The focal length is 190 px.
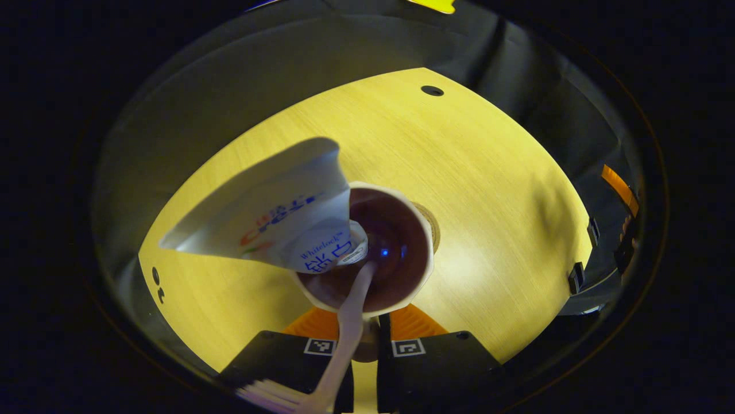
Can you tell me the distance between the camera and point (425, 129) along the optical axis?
289mm

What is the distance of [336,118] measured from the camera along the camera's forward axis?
0.980 feet

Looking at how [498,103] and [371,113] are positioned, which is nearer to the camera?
[371,113]

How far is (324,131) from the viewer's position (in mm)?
289

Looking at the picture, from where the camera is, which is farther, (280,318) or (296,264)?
(280,318)

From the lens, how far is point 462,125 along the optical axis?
29.6 cm

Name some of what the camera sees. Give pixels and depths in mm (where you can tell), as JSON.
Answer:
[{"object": "pale cup", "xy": [402, 270]}, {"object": "white toothpaste tube", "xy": [275, 218], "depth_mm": 49}, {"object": "round brown coaster", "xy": [433, 225]}, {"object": "white toothbrush", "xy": [347, 322], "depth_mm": 81}, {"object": "wooden table", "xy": [488, 172], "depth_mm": 262}]

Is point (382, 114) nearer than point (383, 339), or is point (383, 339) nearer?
point (383, 339)

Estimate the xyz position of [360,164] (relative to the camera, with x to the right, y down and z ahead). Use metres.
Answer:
(-0.009, -0.083, 0.266)

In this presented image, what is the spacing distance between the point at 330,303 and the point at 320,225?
0.06 meters

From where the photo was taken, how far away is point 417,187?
0.25 meters

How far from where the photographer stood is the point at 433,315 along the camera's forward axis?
0.20 metres

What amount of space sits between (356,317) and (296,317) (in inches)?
6.64

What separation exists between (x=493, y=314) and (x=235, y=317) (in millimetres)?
381

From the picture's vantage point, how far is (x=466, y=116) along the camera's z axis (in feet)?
1.00

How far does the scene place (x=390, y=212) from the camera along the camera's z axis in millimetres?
117

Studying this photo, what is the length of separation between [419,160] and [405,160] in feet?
0.07

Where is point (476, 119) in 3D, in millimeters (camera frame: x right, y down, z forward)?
(235, -230, 305)
